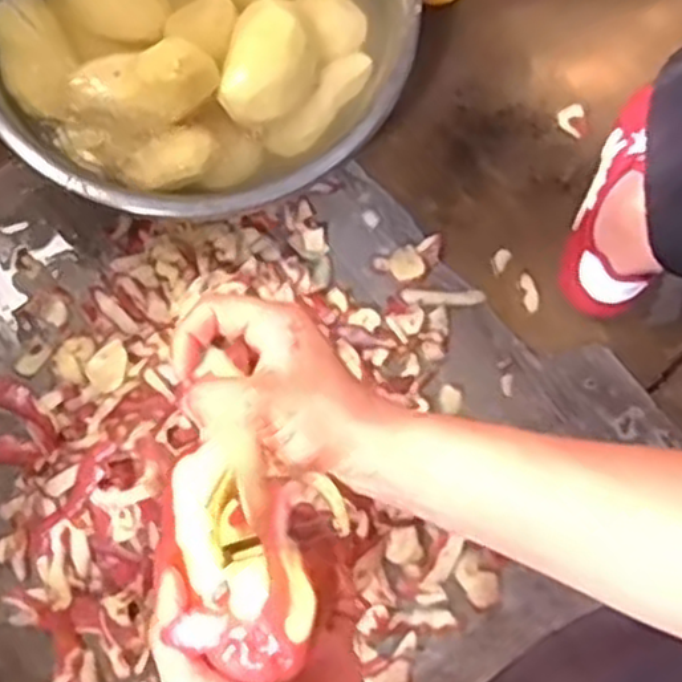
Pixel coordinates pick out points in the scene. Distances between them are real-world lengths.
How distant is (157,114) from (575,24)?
472 mm

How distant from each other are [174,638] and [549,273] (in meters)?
0.570

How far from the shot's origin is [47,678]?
0.763 m

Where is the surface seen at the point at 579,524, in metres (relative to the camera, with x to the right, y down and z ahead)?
(0.100, 0.077, 0.408)

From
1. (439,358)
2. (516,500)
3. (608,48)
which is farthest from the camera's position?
(608,48)

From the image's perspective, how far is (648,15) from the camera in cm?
98.6

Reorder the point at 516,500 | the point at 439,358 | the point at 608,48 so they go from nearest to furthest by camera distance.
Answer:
the point at 516,500
the point at 439,358
the point at 608,48

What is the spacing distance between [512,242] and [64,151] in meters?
0.419

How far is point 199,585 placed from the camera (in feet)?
1.382

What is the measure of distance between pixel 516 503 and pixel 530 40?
0.657 m

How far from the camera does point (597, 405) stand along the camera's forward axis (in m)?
0.857

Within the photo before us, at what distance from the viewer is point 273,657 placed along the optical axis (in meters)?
0.403

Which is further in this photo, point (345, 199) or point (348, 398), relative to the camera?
point (345, 199)

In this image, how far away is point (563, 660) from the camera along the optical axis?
0.484m

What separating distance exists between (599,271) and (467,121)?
20.7 cm

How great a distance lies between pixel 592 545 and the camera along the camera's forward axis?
1.341 feet

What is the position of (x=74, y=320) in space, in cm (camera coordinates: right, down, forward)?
(-23.9, -1.9, 81.5)

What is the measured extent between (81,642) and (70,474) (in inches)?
5.44

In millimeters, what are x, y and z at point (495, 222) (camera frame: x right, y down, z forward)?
(145, -114, 886)

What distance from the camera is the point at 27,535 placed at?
776 mm

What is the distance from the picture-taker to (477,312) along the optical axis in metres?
0.862

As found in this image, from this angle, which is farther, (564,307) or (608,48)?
(608,48)
